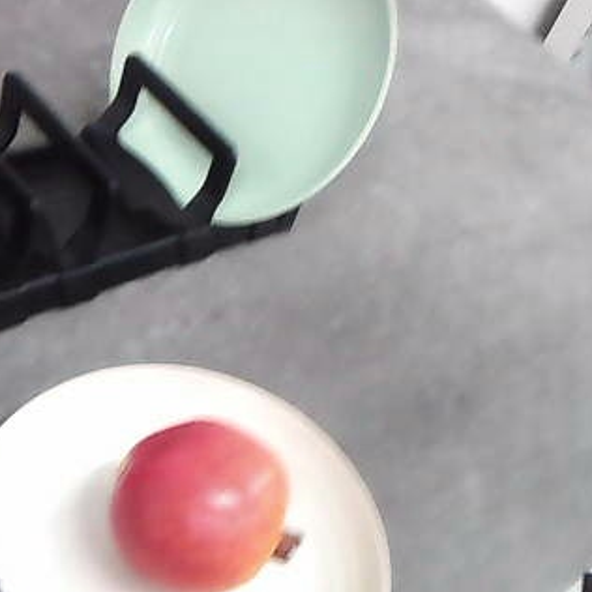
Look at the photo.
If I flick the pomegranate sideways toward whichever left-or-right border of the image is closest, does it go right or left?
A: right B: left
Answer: B
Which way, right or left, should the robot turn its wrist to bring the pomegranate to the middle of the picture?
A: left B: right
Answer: A
